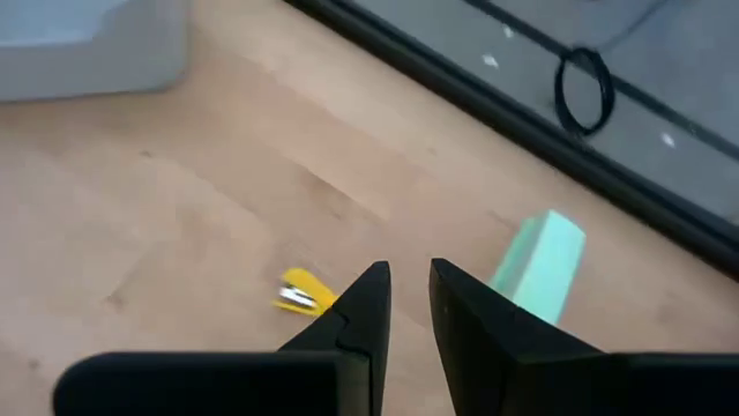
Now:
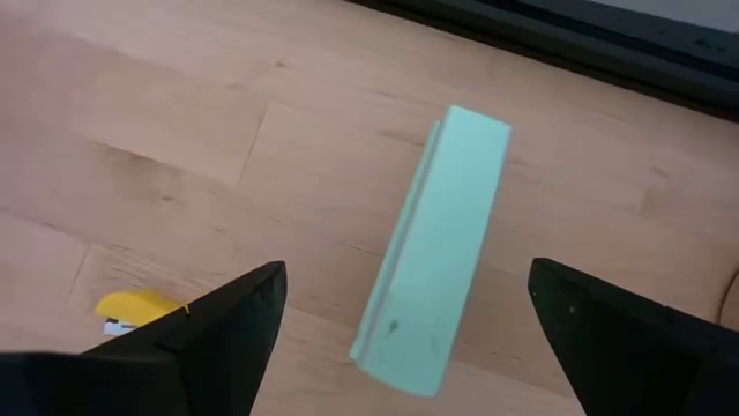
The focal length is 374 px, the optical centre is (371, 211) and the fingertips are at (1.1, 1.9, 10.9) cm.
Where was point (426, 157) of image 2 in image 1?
[523, 239]
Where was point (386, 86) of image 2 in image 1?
[497, 184]
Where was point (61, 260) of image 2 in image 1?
[252, 236]
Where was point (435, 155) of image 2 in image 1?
[540, 237]
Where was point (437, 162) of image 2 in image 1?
[541, 242]
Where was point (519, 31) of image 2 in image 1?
[591, 173]
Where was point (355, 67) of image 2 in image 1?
[479, 166]
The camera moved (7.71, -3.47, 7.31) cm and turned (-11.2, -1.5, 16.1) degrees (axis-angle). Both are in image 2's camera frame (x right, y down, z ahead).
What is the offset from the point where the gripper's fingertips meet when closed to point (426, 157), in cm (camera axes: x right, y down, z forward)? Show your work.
Same point in image 1: (523, 239)
Lens distortion: small
Corrected for the turn = (523, 239) rotated by (11.2, 1.5, -16.1) degrees = (528, 120)
Parallax in x = 528 - 426 = 102 px
Pixels from centre = 528 - 371 = 157 px
Depth = (focal length × move right - pixels from centre × move ahead) / parallax = (374 × 7.71 - 157 × 7.31) / 102 = (2883.54 - 1147.67) / 102 = 1735.87 / 102 = 17.0 cm
Right of the camera = (x - centre x) × depth / focal length = (426 - 371) × 17.0 / 374 = 2.5 cm
Down from the camera = (y - centre y) × depth / focal length = (157 - 211) × 17.0 / 374 = -2.5 cm
From the fingertips = (right, down, depth) - fingertips = (2.5, -2.5, 17.0) - (1.1, 1.9, 10.9) = (1.4, -4.4, 6.1) cm
If I closed now, would that point be between the fingertips? no
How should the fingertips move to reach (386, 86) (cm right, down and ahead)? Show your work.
Same point in image 1: (497, 184)
Lens distortion: small
Corrected for the turn = (497, 184) rotated by (11.2, 1.5, -16.1) degrees = (490, 71)
Parallax in x = 490 - 386 = 104 px
Pixels from centre = 490 - 371 = 119 px
Depth = (focal length × move right - pixels from centre × move ahead) / parallax = (374 × 7.71 - 119 × 7.31) / 104 = (2883.54 - 869.89) / 104 = 2013.65 / 104 = 19.4 cm
Right of the camera = (x - centre x) × depth / focal length = (386 - 371) × 19.4 / 374 = 0.8 cm
Down from the camera = (y - centre y) × depth / focal length = (86 - 211) × 19.4 / 374 = -6.5 cm
From the fingertips = (right, down, depth) - fingertips = (0.8, -6.5, 19.4) - (1.1, 1.9, 10.9) = (-0.3, -8.4, 8.5) cm
If I closed now, would that point be between the fingertips? no
